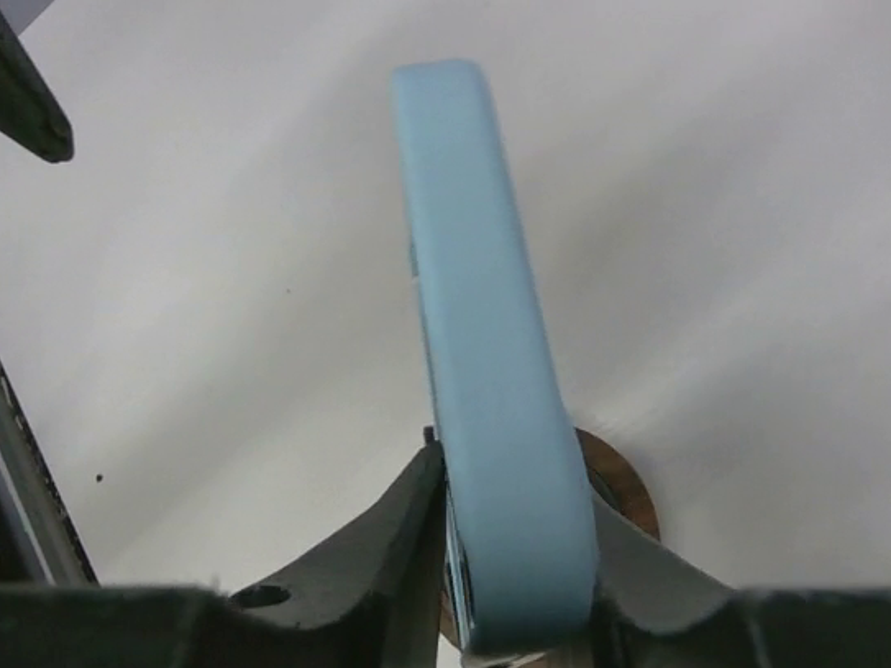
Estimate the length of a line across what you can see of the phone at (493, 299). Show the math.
Real span ≈ 8.3 cm
Endpoints: (467, 61), (534, 660)
Apparent span = √((534 − 467)² + (660 − 61)²) = 603 px
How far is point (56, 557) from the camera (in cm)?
34.4
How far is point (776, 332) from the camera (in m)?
0.263
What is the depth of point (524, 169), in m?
0.307
